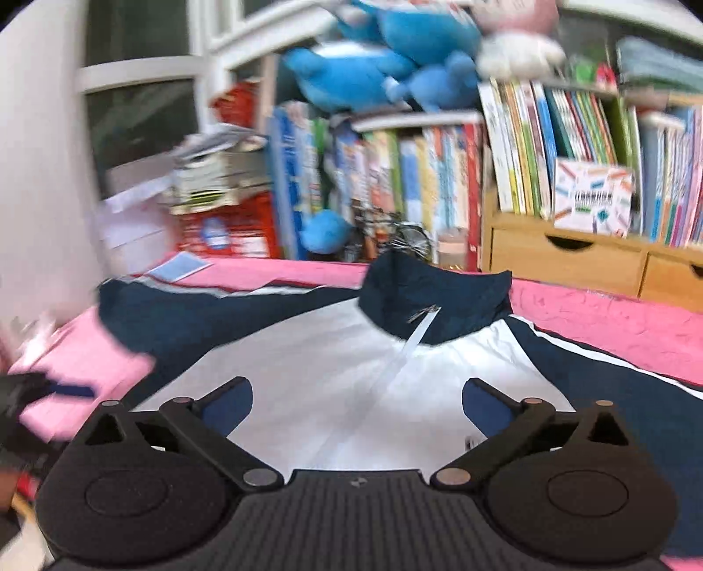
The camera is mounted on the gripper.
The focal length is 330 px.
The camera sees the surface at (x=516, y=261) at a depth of 43 cm.
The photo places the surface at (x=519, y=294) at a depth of 41 cm.
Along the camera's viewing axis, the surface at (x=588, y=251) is 37 cm out.
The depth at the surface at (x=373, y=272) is 41 cm.
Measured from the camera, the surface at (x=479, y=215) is 44 cm away.
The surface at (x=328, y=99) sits 46 cm from the camera.
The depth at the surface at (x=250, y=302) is 43 cm.
